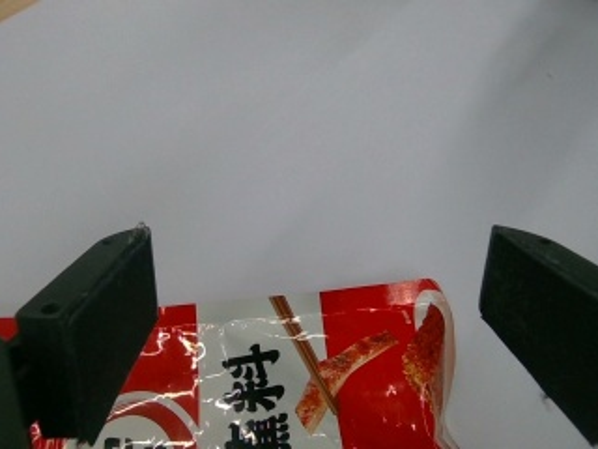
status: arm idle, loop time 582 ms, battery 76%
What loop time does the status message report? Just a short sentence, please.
The reported loop time is 582 ms.

What's the depth to the point at (483, 25)? Answer in a sentence.
Measured from the camera, the point at (483, 25) is 311 mm away.

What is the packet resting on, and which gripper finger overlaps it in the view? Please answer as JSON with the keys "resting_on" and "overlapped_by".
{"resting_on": "pale flat surface", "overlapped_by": "left gripper finger"}

Depth estimate for the point at (204, 79), please. Answer in a sentence.
As far as I can tell, the point at (204, 79) is 276 mm from the camera.

From the camera's point of view, is the red packet near (318, 373) more than 200 mm away?
No

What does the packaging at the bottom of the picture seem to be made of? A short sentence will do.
It seems to be made of shiny, flexible plastic film.

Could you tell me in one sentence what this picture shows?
A close-up view from a gripper shows its two black fingers above a pale surface, with a shiny red and white food packet printed with chopsticks and dark characters at the bottom of the frame.

